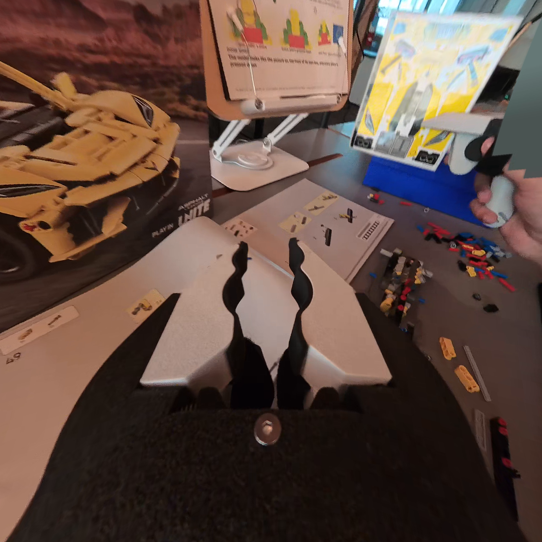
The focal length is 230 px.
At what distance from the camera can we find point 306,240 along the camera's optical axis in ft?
1.09

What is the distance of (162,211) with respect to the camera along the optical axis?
0.26m

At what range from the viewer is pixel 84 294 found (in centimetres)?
22.7

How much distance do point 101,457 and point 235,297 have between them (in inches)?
2.45

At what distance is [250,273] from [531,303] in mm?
397

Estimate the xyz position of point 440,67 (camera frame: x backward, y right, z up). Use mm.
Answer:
(-245, 183, 219)

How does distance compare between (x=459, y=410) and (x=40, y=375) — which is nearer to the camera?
(x=459, y=410)

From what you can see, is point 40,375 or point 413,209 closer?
point 40,375

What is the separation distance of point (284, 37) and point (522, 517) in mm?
548

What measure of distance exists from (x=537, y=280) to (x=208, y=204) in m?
0.52

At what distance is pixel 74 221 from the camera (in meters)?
0.19

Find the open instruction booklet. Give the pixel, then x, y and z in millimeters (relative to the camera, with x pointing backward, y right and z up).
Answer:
(308,231), at (-350, 57, 60)

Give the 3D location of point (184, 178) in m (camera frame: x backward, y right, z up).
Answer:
(-0.265, -0.101, 0.108)

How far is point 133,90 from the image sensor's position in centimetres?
18.4

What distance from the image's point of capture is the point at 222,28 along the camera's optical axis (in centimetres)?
26.1

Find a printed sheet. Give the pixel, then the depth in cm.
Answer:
(278, 58), 31.9 cm

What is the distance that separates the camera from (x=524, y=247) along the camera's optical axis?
0.26 metres

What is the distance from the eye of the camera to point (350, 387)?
0.205 ft

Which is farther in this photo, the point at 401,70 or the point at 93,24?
the point at 401,70
